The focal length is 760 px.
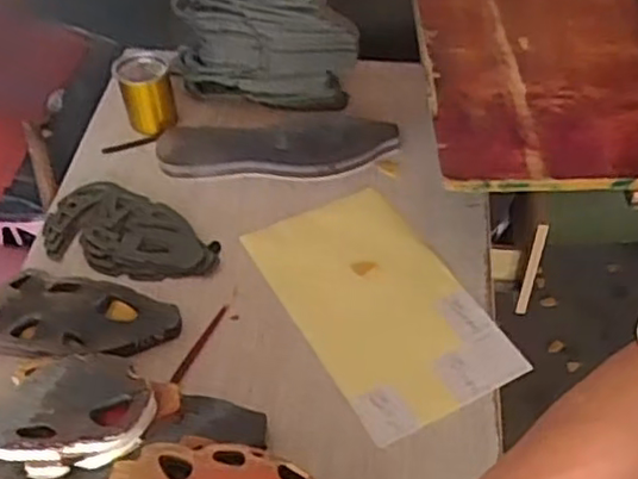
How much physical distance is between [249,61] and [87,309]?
467mm

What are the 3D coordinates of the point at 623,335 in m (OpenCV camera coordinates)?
(0.735, 0.231, 1.757)

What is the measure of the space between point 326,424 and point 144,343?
9.01 inches

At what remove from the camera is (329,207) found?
40.45 inches

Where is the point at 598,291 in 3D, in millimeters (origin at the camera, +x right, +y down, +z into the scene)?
(678, 126, 1778)

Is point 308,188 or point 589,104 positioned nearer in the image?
point 589,104

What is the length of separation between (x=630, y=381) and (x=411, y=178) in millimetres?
691

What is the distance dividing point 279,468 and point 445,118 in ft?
1.590

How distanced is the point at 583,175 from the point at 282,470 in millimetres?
480

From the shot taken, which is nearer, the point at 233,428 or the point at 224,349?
the point at 233,428

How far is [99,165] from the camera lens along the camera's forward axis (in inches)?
44.14

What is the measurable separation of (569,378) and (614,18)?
3.139ft

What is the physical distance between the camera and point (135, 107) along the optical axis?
115.6 cm

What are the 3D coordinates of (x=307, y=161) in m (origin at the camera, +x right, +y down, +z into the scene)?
(-0.013, -0.106, 1.072)

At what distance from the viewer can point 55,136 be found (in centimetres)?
191.9

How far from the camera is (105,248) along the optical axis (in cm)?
99.4

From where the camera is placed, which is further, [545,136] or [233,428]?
[545,136]

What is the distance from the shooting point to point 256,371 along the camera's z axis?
837 mm

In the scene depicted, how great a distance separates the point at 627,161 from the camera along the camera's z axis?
86.3cm

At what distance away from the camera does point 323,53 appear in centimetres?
115.9

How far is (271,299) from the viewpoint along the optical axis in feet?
3.022

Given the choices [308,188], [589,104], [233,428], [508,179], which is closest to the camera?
[233,428]

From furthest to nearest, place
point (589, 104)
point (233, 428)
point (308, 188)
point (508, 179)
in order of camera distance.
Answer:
point (308, 188)
point (589, 104)
point (508, 179)
point (233, 428)
